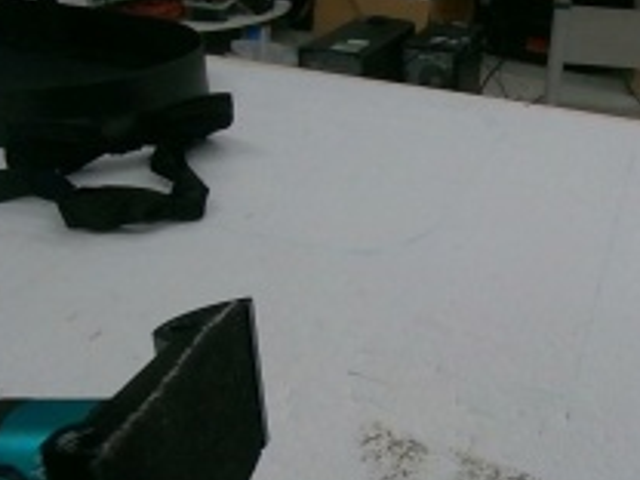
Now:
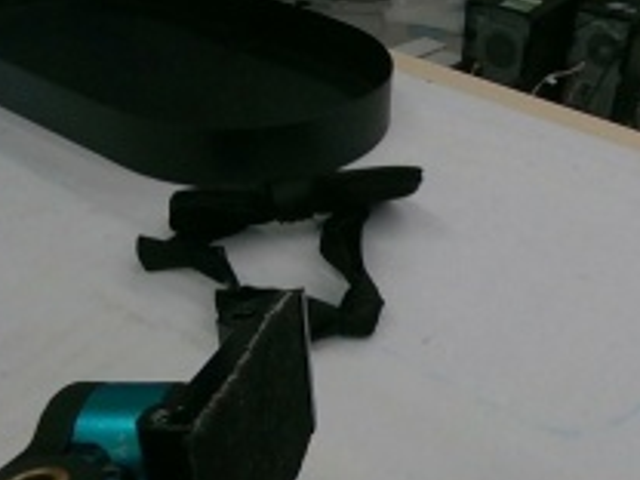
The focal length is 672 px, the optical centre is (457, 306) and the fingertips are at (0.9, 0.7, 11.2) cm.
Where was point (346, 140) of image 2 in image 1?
[166, 93]
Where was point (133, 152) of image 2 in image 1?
out of view
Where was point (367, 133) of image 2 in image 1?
[186, 91]
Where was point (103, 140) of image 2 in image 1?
out of view
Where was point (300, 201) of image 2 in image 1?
[126, 133]
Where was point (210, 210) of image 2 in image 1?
[42, 139]
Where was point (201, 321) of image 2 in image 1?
[48, 227]
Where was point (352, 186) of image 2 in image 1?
[172, 113]
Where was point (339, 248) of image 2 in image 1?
[166, 158]
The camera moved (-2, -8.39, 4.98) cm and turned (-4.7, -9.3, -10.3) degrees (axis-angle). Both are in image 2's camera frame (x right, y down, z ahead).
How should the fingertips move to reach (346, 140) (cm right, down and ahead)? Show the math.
In image 1: (166, 93)
Lens distortion: small
Corrected for the turn = (166, 93) rotated by (4.7, 9.3, 10.3) degrees = (326, 5)
Shift in y = 5 - 140 = -135 px
Pixels from centre = 5 - 306 = -301 px
Depth = (focal length · move down - pixels from centre · move ahead) / shift = (672 · (-8.39) - (-301) · 4.98) / (-135) = (-5638.08 - (-1498.98)) / (-135) = -4139.1 / (-135) = 30.7 cm
Right of the camera = (x - centre x) · depth / focal length = (346 - 457) · 30.7 / 672 = -5.1 cm
Down from the camera = (y - centre y) · depth / focal length = (140 - 306) · 30.7 / 672 = -7.6 cm
Offset = (right, down, depth) - fingertips = (-5.1, -7.6, 30.7) - (0.9, 0.7, 11.2) = (-6.0, -8.3, 19.5) cm
Would closing now pinch that exact spot? no
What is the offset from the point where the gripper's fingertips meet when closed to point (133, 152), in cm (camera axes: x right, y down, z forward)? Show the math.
In image 1: out of view, so can't triangulate
Depth ≈ 29.4 cm
Right of the camera = (x - centre x) · depth / focal length = (133 - 457) · 29.4 / 672 = -14.2 cm
Down from the camera = (y - centre y) · depth / focal length = (152 - 306) · 29.4 / 672 = -6.7 cm
Offset = (right, down, depth) - fingertips = (-14.2, -6.7, 29.4) - (0.9, 0.7, 11.2) = (-15.1, -7.4, 18.2) cm
Would closing now pinch that exact spot? no
